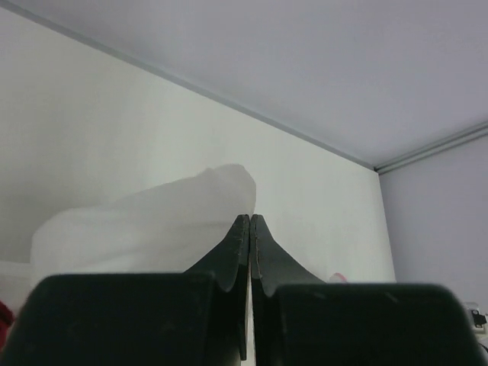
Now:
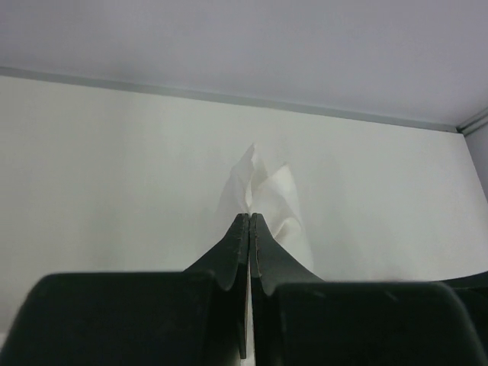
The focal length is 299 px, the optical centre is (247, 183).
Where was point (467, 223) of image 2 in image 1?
[373, 240]
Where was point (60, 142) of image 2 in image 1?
[60, 96]
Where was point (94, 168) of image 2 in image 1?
[93, 130]
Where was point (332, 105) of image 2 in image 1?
[295, 127]
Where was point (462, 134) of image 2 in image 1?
[377, 173]
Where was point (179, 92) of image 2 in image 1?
[177, 80]
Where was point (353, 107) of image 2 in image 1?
[310, 133]
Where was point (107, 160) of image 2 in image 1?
[106, 125]
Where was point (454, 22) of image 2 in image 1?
[396, 91]
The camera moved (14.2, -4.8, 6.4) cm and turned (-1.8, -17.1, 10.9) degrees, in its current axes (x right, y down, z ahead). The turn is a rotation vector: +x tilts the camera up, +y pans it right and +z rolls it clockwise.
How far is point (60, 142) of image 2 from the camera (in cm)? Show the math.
Match in image 1: (60, 96)
Lens distortion: small
Corrected for the turn = (60, 96) rotated by (1.8, 17.1, -10.9) degrees = (154, 122)
Shift in x = 154 - 60 = 94 px
Pixels from centre = 154 - 247 = -93 px
Depth = (focal length * move right - pixels from centre * move ahead) / shift = (299 * 14.2 - (-93) * 6.4) / 94 = (4245.8 - (-595.2)) / 94 = 4841 / 94 = 51.5 cm
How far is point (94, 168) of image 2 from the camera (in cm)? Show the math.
Match in image 1: (93, 130)
Lens distortion: small
Corrected for the turn = (93, 130) rotated by (1.8, 17.1, -10.9) degrees = (185, 145)
Shift in x = 185 - 94 = 91 px
Pixels from centre = 185 - 247 = -62 px
Depth = (focal length * move right - pixels from centre * move ahead) / shift = (299 * 14.2 - (-62) * 6.4) / 91 = (4245.8 - (-396.8)) / 91 = 4642.6 / 91 = 51.0 cm
